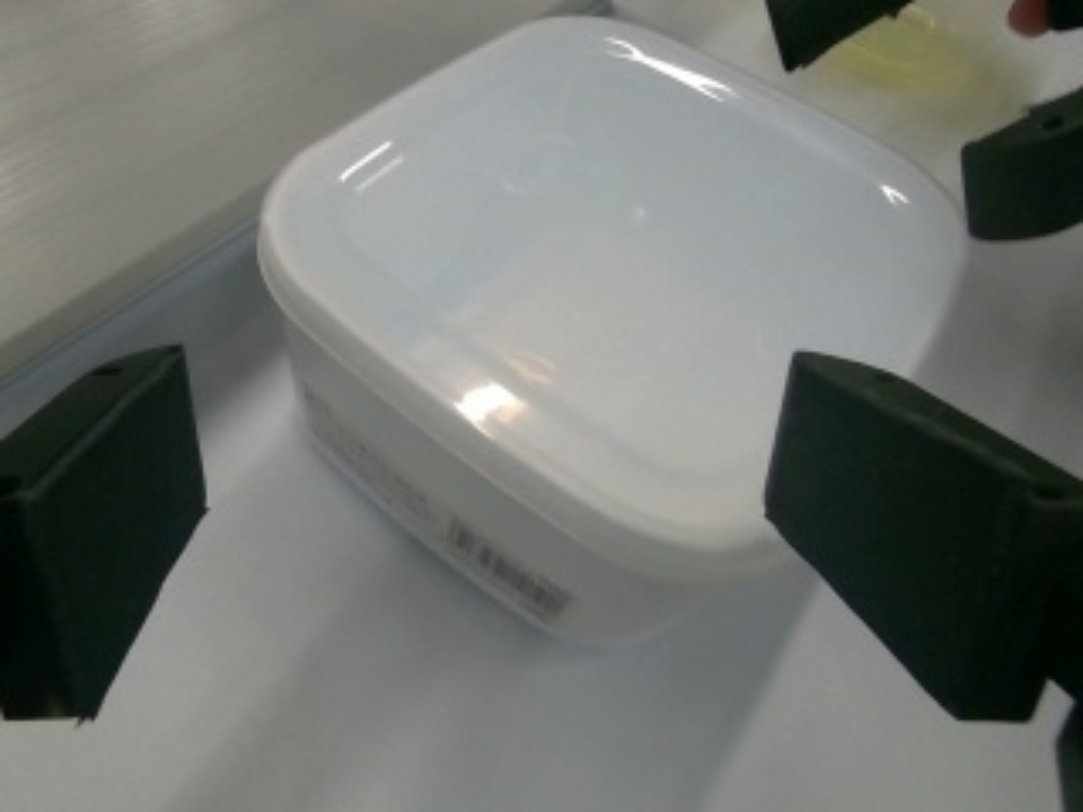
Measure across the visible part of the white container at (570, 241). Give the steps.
Real size ≈ 12.8 cm
Edges: (417, 535), (732, 70)
Size in pixels = √((732 − 417)² + (535 − 70)²) = 562 px
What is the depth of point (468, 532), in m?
0.140
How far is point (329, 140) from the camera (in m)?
0.145
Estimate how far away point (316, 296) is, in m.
0.123
